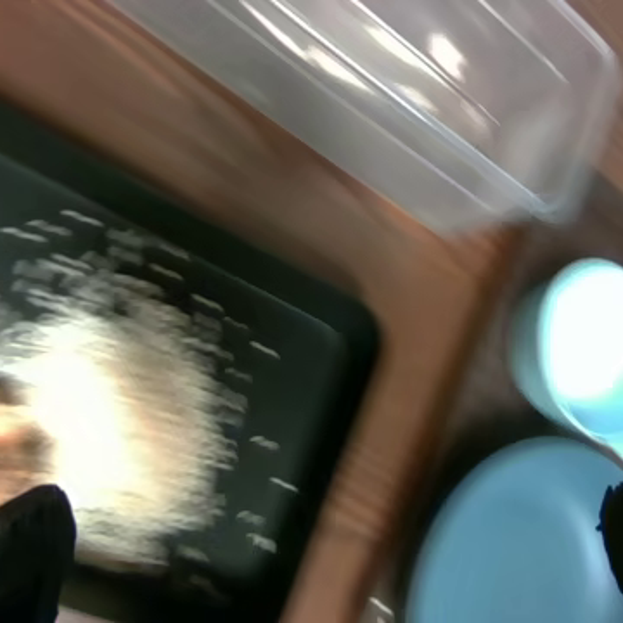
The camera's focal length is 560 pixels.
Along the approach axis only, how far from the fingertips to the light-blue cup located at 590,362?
11.0 in.

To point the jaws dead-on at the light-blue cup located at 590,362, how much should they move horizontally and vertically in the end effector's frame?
Right: 7.2 in and down: 5.5 in.

